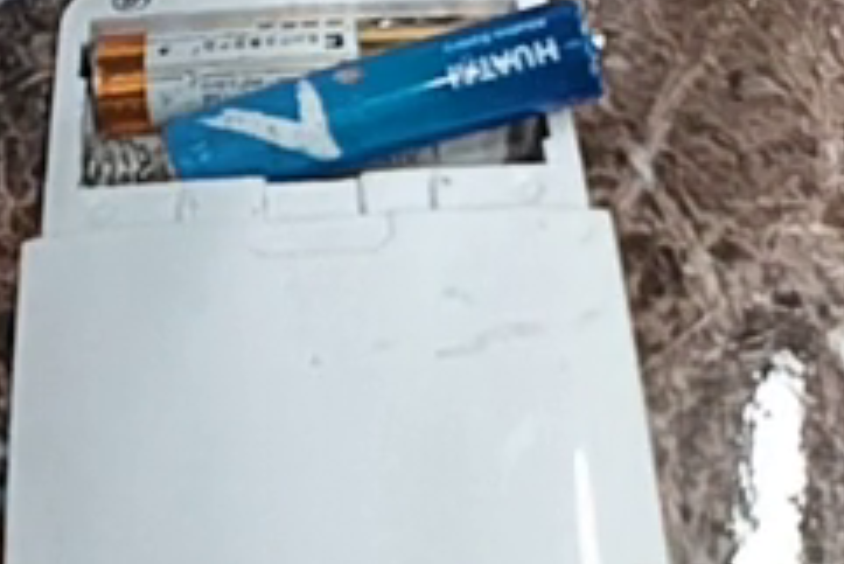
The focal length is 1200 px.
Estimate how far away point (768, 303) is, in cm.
12.2
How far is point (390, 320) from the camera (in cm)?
10.2
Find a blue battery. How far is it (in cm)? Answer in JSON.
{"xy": [499, 71], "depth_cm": 10.7}
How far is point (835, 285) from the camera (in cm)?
12.2
